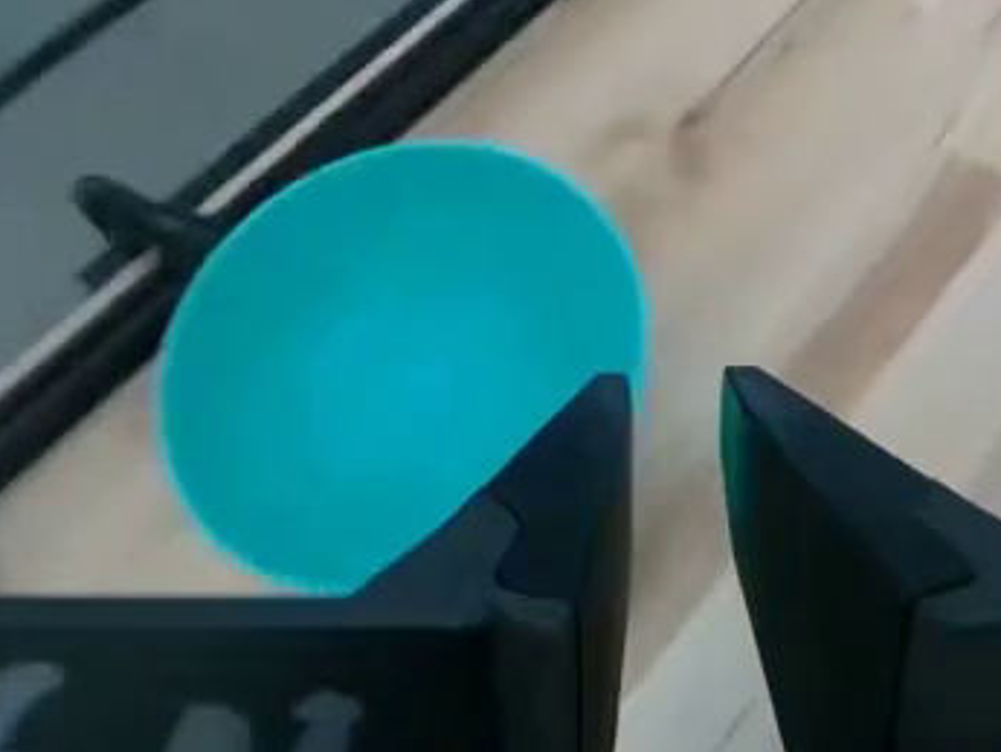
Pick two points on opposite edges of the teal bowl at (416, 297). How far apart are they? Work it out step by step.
Physical size ≈ 15.1 cm
Opposite edges: (177, 488), (592, 201)
Apparent size = √((592 − 177)² + (488 − 201)²) = 505 px
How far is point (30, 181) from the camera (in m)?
1.623
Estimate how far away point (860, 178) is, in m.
0.385
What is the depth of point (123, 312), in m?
0.377
